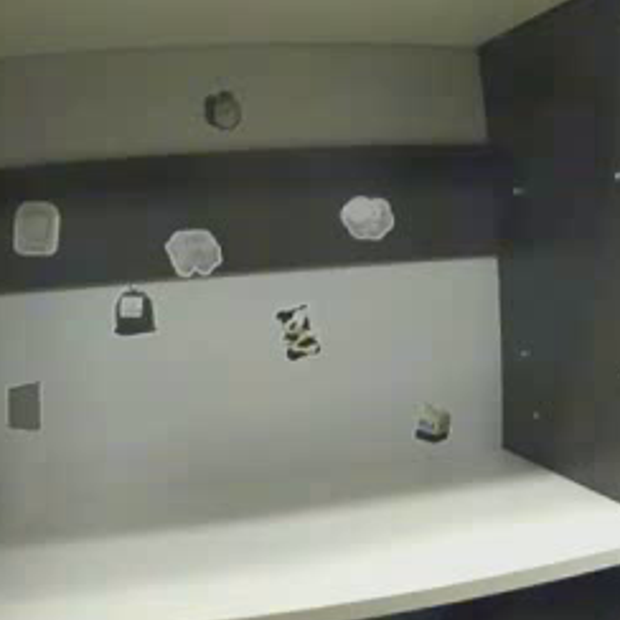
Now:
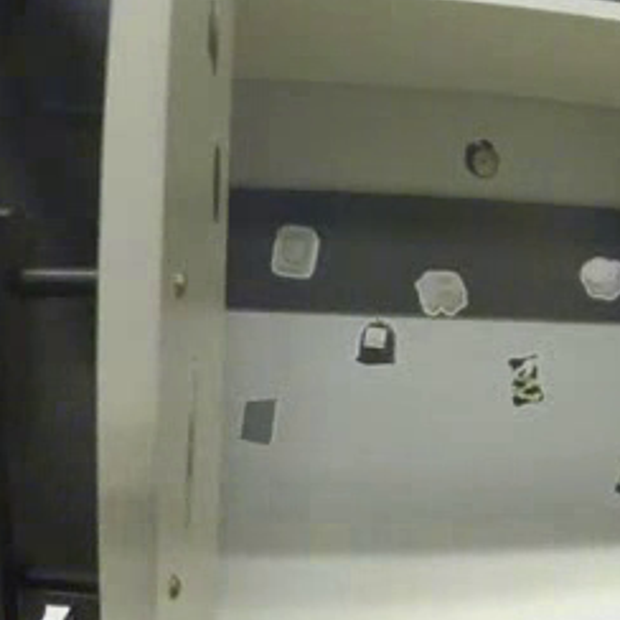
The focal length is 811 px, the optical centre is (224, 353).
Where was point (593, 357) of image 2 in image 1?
[368, 300]
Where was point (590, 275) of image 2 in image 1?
[352, 216]
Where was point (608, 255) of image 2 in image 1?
[369, 193]
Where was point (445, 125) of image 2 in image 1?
[180, 81]
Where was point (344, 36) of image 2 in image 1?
out of view
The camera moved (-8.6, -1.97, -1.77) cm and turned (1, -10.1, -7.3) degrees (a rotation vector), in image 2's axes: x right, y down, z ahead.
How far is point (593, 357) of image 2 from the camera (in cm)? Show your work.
Match in image 1: (368, 300)
Lens distortion: too large to triangulate
Depth ≈ 69.0 cm
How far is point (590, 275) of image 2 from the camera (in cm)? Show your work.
Match in image 1: (352, 216)
Lens distortion: too large to triangulate
Depth ≈ 68.2 cm
